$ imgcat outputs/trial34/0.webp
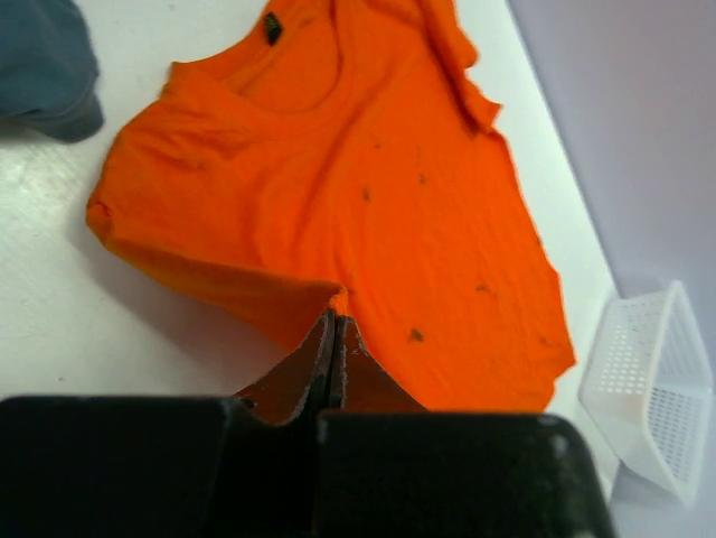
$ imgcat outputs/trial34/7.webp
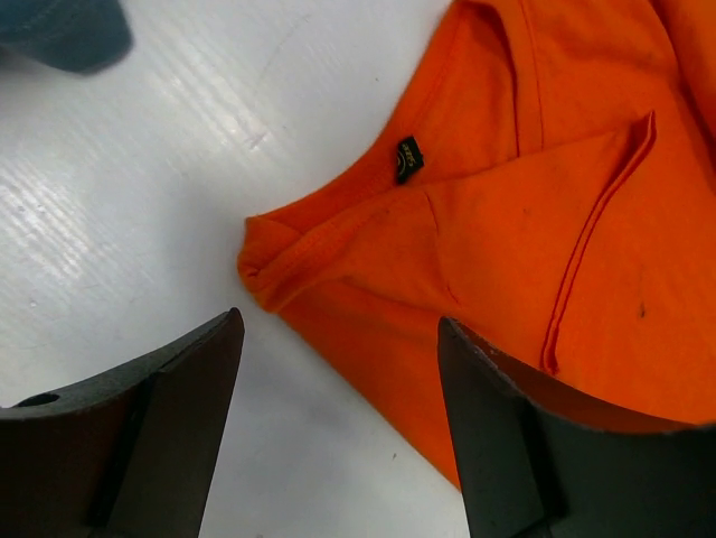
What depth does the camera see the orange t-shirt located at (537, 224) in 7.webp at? 24.4 cm
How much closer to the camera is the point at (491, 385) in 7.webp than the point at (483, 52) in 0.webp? 42.1 cm
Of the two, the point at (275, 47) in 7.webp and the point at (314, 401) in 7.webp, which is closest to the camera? the point at (275, 47) in 7.webp
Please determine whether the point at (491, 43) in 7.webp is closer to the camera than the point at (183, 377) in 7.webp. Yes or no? no
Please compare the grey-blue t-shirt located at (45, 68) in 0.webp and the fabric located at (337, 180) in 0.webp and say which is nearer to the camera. the grey-blue t-shirt
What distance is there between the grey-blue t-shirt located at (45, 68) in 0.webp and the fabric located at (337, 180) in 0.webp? 20.8 cm
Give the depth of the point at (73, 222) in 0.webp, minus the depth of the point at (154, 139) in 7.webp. 6.9 cm
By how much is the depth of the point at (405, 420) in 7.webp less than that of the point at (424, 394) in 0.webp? 20.3 cm
